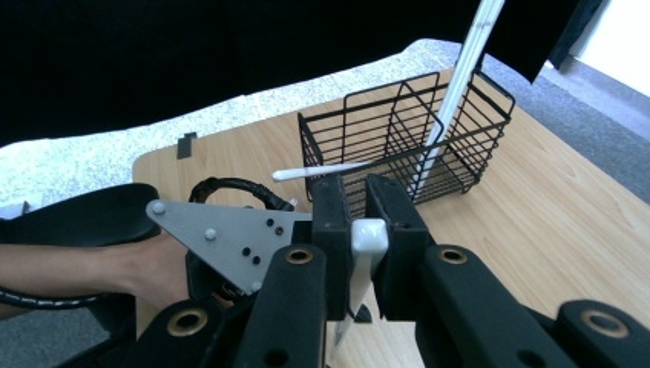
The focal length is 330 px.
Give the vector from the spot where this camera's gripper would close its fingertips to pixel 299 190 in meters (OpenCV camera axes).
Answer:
(-0.042, 0.004, 0.333)

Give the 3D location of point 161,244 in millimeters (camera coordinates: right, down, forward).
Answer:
(-111, 42, 228)

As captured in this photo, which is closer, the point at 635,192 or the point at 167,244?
the point at 167,244

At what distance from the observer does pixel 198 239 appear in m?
0.18

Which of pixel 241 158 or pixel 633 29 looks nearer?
pixel 241 158

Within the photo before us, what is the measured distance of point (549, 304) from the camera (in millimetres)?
334

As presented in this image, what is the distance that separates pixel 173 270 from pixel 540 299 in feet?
1.14

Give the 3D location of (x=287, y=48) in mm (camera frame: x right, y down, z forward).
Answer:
(-144, -525, 1294)

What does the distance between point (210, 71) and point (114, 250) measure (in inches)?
43.90

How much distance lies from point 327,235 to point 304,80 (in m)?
1.43

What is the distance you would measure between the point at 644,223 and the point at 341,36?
1.21 meters

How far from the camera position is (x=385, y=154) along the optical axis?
0.47m

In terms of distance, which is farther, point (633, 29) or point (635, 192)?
point (633, 29)

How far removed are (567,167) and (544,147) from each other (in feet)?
0.14

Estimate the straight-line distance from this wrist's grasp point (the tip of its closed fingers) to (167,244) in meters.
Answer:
0.17

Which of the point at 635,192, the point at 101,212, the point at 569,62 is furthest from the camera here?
the point at 569,62

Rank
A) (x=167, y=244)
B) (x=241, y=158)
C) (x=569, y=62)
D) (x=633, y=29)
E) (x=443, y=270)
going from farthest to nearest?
1. (x=569, y=62)
2. (x=633, y=29)
3. (x=241, y=158)
4. (x=167, y=244)
5. (x=443, y=270)

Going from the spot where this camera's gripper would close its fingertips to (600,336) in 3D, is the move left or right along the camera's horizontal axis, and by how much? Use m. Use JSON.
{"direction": "right", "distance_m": 0.034}

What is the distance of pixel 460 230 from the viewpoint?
0.40 meters

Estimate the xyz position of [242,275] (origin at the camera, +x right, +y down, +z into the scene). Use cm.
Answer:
(-4.4, 5.0, 18.1)

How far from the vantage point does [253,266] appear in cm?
18.5

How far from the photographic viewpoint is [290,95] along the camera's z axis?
1621 millimetres

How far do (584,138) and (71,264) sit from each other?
1.70 metres

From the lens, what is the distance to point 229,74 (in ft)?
4.15

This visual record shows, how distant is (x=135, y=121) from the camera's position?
4.055ft

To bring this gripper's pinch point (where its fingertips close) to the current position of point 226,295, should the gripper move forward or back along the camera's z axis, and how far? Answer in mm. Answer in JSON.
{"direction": "forward", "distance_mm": 95}

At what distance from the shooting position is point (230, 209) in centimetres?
18.8
